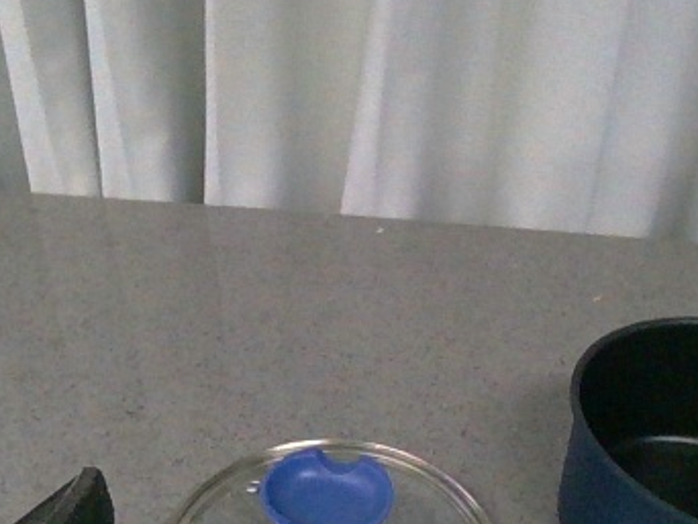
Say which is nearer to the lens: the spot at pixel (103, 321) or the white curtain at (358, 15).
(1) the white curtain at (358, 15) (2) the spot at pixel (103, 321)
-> 2
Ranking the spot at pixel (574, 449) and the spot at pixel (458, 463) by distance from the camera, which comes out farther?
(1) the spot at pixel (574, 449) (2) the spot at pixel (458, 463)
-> 2
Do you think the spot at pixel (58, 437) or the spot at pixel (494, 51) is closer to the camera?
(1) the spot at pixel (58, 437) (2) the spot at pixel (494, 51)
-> 1
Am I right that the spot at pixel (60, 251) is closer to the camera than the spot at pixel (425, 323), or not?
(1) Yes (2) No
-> 2
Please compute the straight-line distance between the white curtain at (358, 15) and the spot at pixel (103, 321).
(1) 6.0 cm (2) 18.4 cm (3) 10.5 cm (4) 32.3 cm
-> 4
